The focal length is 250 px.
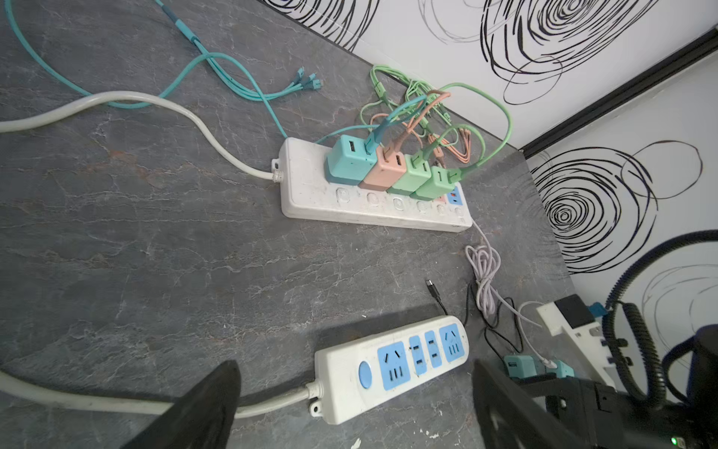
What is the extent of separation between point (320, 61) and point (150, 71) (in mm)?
227

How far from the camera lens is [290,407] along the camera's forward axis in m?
0.21

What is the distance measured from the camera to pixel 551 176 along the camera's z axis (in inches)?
28.78

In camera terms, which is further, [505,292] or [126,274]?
[505,292]

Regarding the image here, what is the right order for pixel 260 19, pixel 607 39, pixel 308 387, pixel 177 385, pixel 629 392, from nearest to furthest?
pixel 177 385
pixel 308 387
pixel 629 392
pixel 260 19
pixel 607 39

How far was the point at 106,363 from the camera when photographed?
16.3cm

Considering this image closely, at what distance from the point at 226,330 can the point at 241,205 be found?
107 mm

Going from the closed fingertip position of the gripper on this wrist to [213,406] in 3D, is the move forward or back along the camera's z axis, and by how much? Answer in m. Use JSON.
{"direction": "back", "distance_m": 0.017}

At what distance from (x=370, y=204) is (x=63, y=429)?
27.5 centimetres

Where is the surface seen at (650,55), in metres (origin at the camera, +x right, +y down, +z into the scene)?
(0.640, -0.350, 0.545)

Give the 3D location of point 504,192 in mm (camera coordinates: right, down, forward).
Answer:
(342, -75, 581)

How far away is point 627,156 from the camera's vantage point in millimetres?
603

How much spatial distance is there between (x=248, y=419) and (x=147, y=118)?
0.844 feet

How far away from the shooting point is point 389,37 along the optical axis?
18.60 inches

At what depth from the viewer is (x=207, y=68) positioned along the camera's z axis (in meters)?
0.28

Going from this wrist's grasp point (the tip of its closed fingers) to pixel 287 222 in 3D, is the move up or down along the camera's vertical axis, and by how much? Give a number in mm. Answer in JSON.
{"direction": "up", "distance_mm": 55}

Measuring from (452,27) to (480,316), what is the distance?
19.02 inches

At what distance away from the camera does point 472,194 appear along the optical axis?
0.50m

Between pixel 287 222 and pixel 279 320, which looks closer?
pixel 279 320

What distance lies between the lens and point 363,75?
44.1 cm

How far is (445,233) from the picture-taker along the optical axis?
406 mm

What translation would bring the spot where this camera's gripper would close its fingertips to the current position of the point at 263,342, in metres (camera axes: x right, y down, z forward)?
(-0.080, 0.043, 0.120)

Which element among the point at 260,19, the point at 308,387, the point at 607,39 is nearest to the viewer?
the point at 308,387

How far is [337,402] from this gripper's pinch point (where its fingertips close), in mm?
135

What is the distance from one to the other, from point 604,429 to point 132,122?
18.88 inches

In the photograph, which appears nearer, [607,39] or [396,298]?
[396,298]

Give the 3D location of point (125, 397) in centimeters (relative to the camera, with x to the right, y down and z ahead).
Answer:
(-15.0, 10.3, 16.2)
